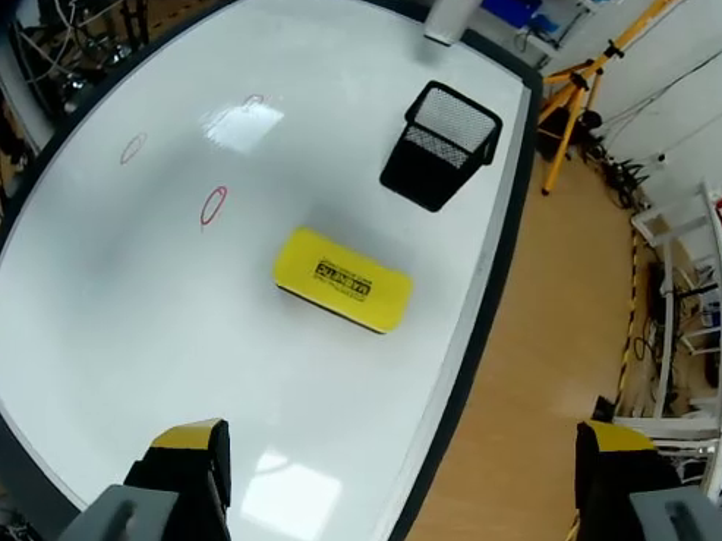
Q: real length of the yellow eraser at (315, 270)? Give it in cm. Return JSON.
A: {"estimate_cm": 10.9}
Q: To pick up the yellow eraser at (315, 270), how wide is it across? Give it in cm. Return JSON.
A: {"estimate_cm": 5.2}
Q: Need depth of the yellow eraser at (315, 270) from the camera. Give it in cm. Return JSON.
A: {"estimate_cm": 23.6}
